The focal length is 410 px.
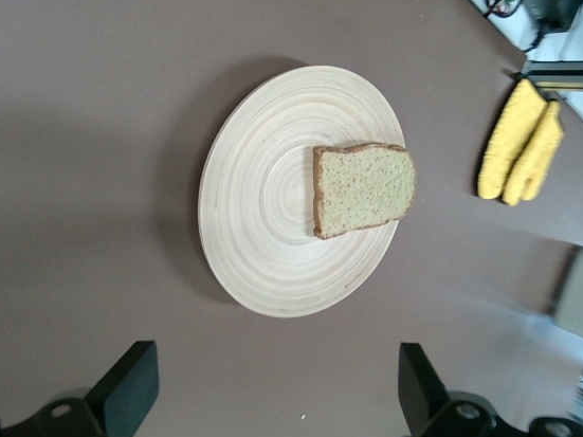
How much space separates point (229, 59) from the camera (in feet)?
1.385

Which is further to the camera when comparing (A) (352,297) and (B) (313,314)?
(A) (352,297)

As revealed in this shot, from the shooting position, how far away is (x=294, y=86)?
1.422ft

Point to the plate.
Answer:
(263, 207)

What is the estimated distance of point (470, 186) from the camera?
74.7 centimetres

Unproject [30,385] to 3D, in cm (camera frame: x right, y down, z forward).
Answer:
(-24.5, 15.7, 39.2)

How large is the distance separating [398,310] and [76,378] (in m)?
0.501

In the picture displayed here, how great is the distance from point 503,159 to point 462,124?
0.143 m

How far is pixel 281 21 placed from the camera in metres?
0.445

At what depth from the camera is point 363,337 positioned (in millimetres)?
676

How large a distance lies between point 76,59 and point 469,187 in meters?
0.653

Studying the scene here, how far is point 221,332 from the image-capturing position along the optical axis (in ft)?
1.671

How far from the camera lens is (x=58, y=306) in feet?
1.274

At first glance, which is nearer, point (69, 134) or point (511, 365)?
point (69, 134)

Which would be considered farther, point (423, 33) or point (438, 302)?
point (438, 302)

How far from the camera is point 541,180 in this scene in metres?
0.871

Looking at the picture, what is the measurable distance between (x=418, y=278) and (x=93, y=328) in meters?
0.527

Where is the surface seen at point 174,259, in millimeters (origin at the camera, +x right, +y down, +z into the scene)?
(-126, 44, 446)
